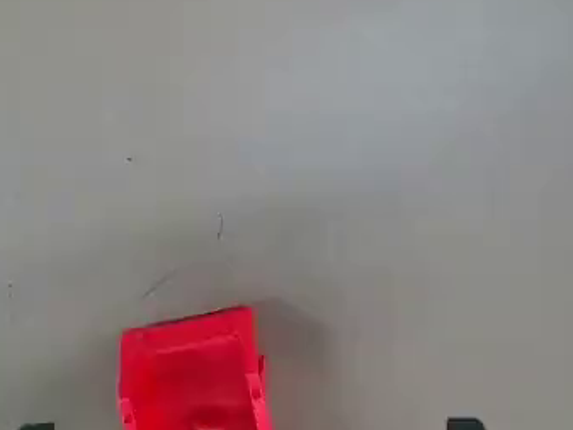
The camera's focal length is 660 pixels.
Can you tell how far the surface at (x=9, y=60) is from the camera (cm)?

55.4

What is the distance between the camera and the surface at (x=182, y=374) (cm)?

58.2

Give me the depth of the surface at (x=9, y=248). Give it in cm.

57.6

